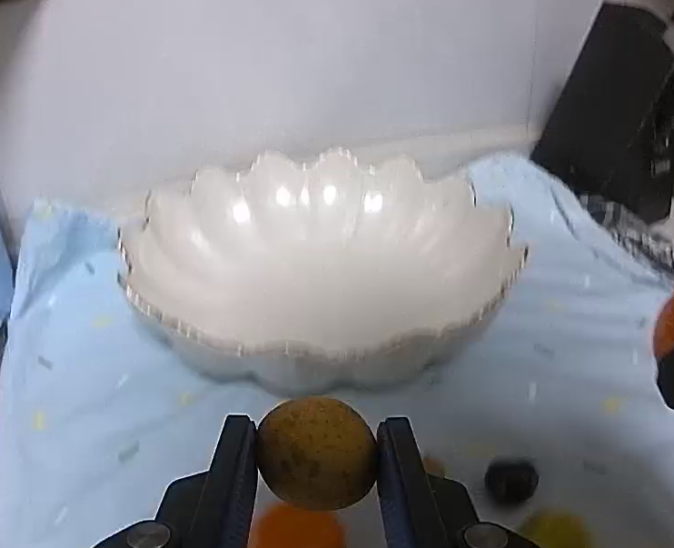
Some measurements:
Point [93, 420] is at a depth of 31 centimeters.
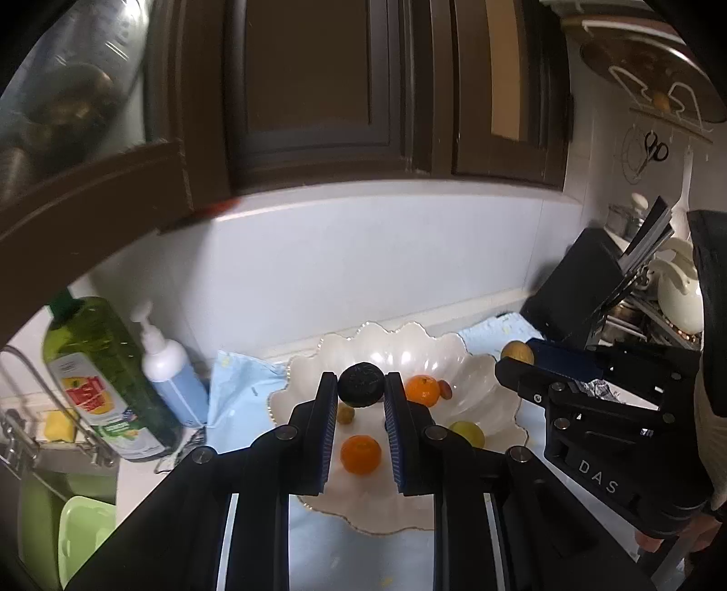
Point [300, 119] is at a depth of 35 centimeters.
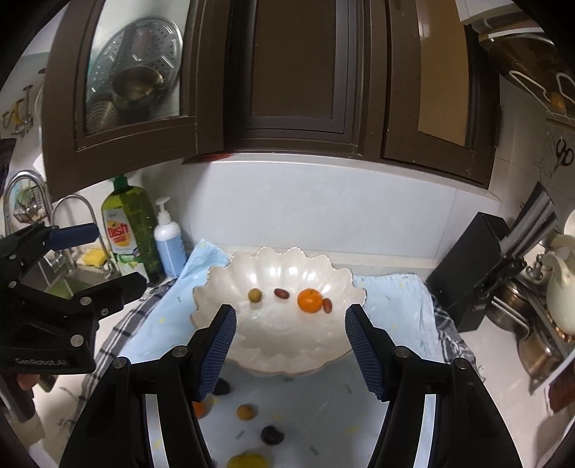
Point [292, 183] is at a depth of 41 centimeters.
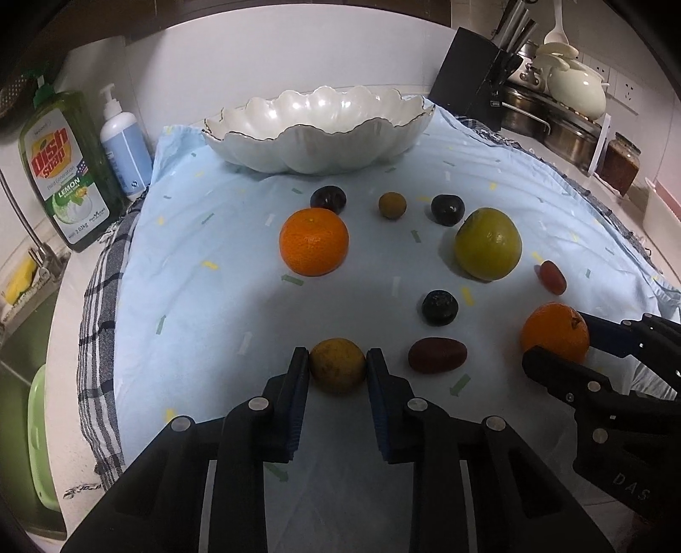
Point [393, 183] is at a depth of 24 centimeters.
